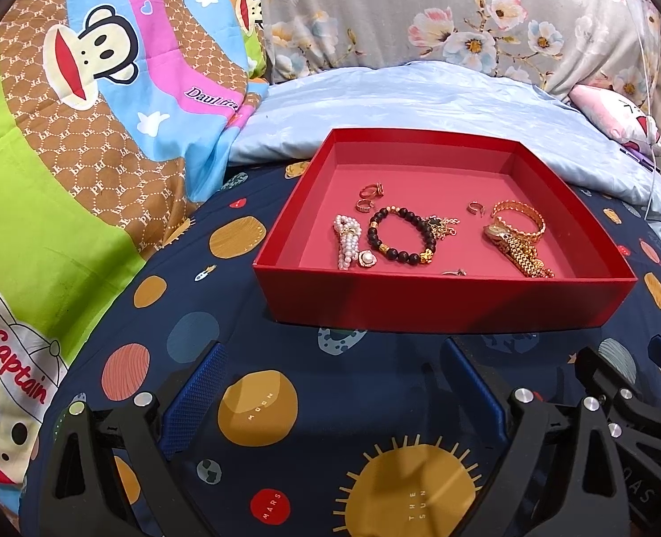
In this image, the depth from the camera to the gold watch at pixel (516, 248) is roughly 182 millimetres.
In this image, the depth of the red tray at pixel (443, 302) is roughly 128 millimetres.
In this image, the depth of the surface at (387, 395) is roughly 129 millimetres.
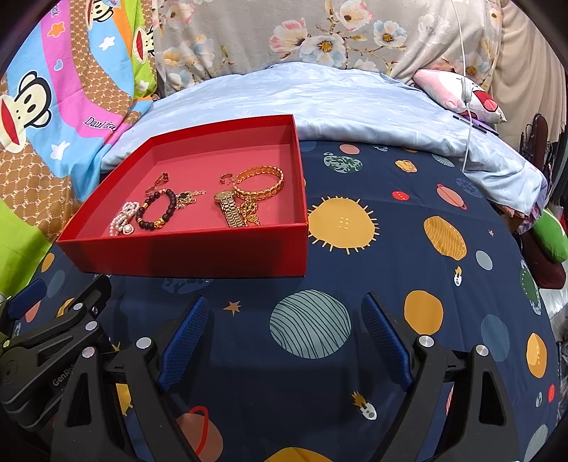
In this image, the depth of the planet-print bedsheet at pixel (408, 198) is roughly 215 millimetres.
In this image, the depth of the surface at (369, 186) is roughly 232 millimetres.
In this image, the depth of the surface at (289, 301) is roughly 141 millimetres.
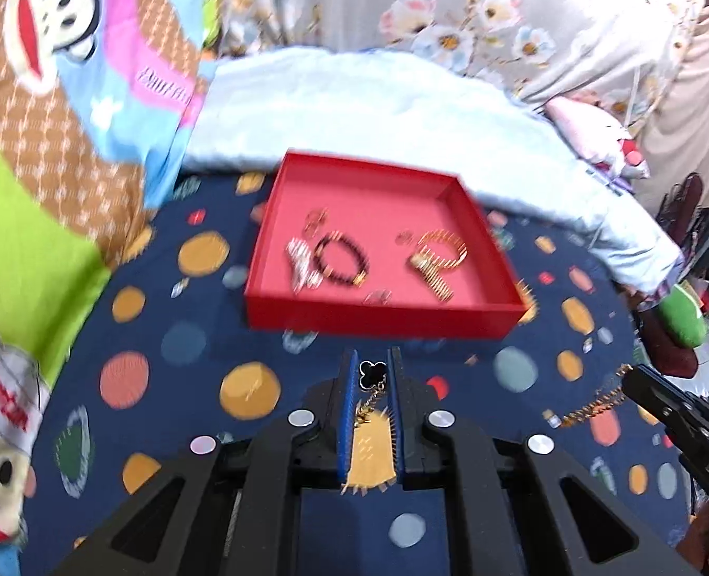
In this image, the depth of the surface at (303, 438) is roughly 72 millimetres.
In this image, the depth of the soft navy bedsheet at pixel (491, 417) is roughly 240 millimetres.
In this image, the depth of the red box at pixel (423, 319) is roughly 259 millimetres.
